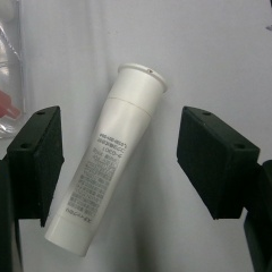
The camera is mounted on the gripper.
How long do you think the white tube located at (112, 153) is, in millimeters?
89 mm.
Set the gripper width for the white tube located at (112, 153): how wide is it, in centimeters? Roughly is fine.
2 cm.
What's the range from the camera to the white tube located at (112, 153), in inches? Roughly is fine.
4 in.
